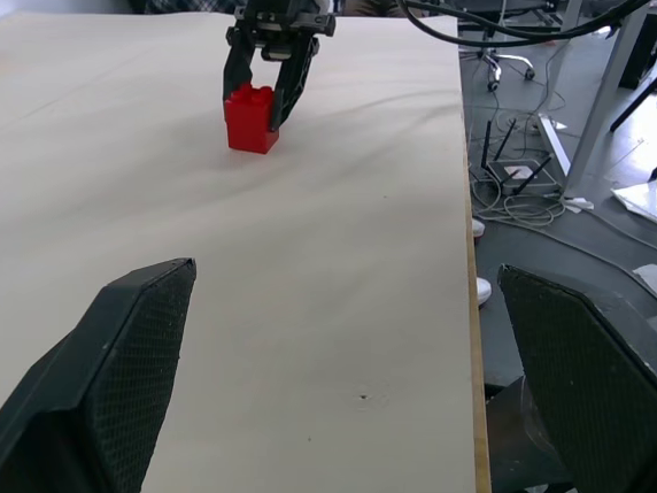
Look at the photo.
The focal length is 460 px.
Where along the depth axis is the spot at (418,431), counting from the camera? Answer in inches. about 6.6 inches
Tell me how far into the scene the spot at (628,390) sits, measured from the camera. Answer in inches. about 2.5 inches
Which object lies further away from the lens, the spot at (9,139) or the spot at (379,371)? the spot at (9,139)
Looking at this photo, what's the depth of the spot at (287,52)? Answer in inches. about 13.6 inches
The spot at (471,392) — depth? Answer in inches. about 7.1 inches
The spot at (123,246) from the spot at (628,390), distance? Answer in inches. about 10.3 inches
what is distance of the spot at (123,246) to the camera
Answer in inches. about 10.4 inches
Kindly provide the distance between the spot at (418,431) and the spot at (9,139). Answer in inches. about 17.4 inches
